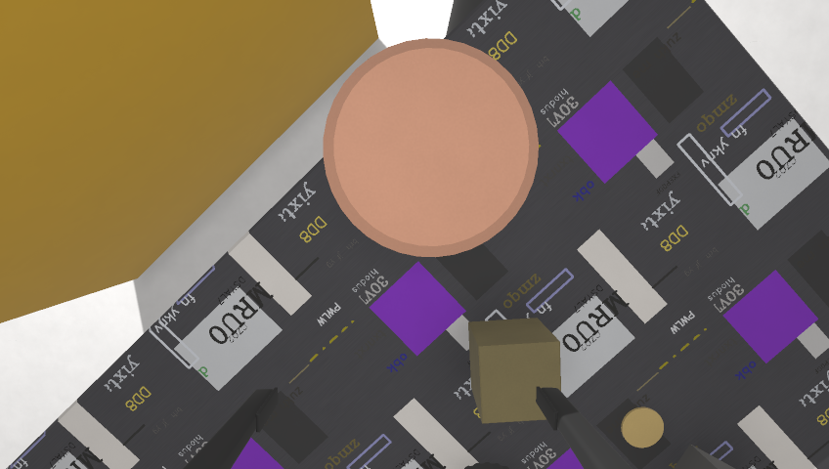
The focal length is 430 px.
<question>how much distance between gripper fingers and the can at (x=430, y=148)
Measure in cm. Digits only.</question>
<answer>8.0</answer>
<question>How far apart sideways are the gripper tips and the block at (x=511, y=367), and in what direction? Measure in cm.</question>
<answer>right: 5.3</answer>
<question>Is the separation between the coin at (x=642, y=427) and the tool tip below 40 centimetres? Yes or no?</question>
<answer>Yes.</answer>
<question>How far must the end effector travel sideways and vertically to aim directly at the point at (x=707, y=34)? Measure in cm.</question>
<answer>right: 16.8; up: 15.6</answer>
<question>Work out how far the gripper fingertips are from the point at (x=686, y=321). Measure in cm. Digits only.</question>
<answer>20.3</answer>
